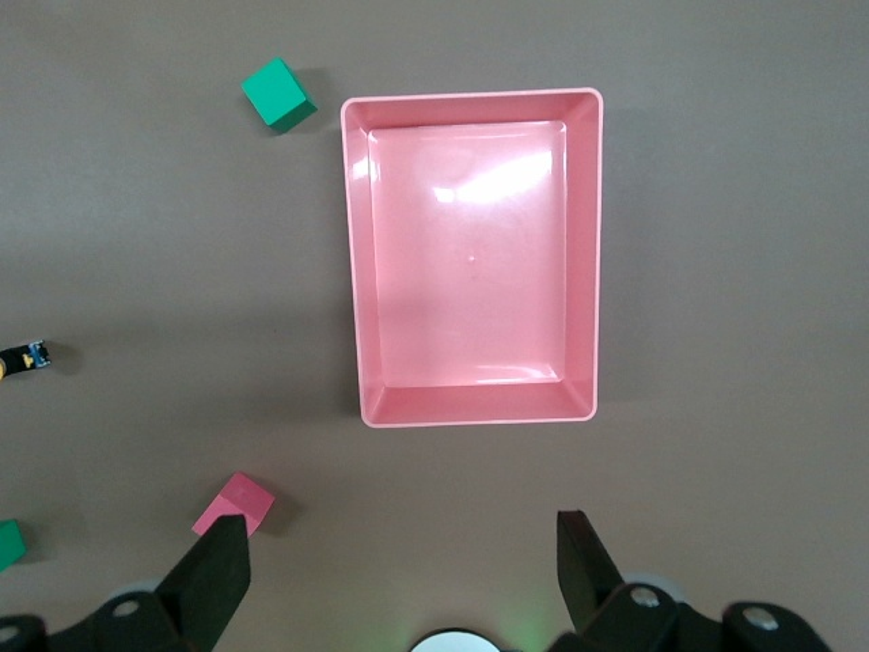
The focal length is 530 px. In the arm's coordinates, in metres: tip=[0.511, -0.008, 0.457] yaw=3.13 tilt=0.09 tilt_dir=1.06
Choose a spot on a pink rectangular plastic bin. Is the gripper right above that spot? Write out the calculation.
Pink rectangular plastic bin: pixel (470, 408)
Going straight down, the gripper lands at: (440, 304)
Offset right in the picture ≈ 0.033 m
Offset up in the picture ≈ -0.104 m
Picture right, in the arm's axes = (cos(yaw), sin(yaw)) = (cos(3.13), sin(3.13)) = (-1.000, 0.012)
Picture up, in the arm's axes = (-sin(yaw), cos(yaw)) = (-0.012, -1.000)
Move = offset right × picture right + offset up × picture up = 0.033 × (-1.000, 0.012) + (-0.104) × (-0.012, -1.000) = (-0.032, 0.104) m
New position = tip + move = (0.511, -0.008) + (-0.032, 0.104) = (0.479, 0.096) m
Length of the move = √((-0.032)² + 0.104²) = 0.109 m
Lined up (within 0.02 m)? 0.109 ≥ 0.02, so no
